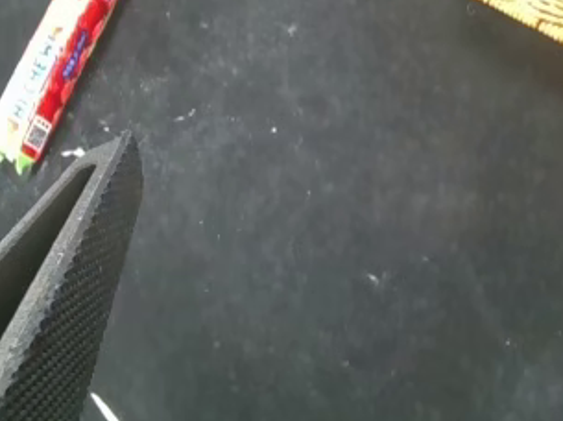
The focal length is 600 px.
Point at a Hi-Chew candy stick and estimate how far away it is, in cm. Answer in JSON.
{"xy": [24, 119], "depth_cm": 31.7}
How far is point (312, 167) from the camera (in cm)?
29.0
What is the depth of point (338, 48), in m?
0.309
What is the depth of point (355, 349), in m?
0.257
